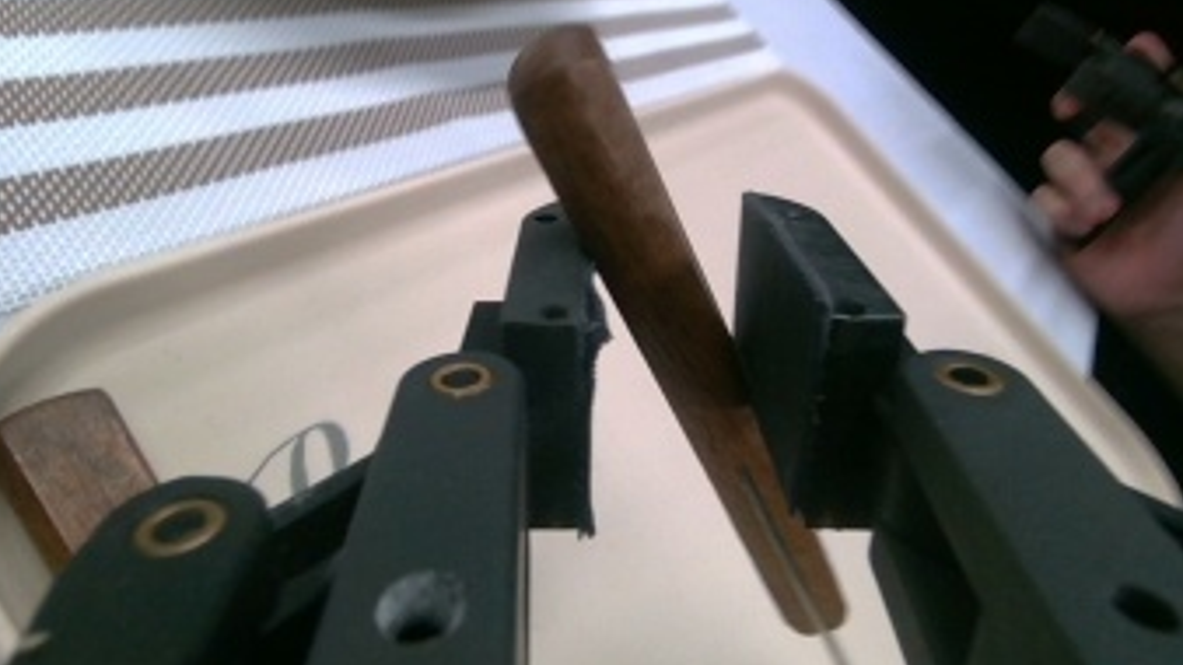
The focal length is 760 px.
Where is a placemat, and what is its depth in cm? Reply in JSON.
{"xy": [148, 71], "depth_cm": 17.0}
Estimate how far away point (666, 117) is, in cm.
28.3
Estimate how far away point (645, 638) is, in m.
0.156
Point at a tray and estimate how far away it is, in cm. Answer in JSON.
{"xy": [250, 337], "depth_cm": 14.3}
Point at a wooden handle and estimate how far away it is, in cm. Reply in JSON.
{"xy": [586, 138], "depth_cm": 8.8}
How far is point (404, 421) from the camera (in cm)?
6.5
